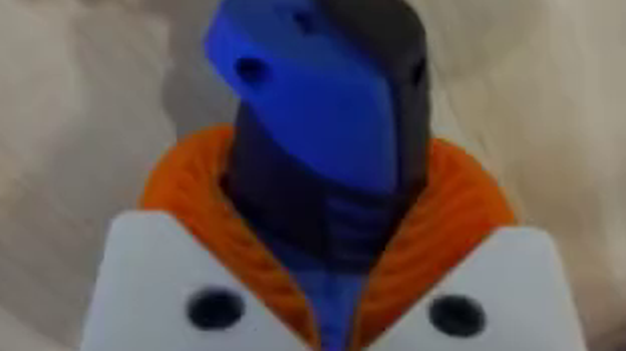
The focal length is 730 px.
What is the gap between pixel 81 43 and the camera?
0.23m

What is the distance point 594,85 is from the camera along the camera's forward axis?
1.060ft

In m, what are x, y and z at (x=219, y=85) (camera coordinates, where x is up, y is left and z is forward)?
(0.033, 0.034, 0.262)

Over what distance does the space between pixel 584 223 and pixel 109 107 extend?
256 mm

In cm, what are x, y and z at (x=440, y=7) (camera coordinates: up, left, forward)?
(6.3, -4.8, 27.0)

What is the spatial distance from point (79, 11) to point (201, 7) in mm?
39

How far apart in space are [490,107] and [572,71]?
40 millimetres

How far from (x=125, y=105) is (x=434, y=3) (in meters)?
0.12

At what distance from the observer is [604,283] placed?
43.1 cm

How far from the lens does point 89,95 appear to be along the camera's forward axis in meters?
0.25

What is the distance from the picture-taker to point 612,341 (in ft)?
1.57

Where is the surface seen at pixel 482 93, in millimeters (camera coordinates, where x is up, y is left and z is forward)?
(35, -71, 305)

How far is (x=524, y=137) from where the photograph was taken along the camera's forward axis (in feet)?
1.08

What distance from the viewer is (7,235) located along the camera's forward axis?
0.28 m

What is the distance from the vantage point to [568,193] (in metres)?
0.37

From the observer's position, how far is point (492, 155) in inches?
13.03
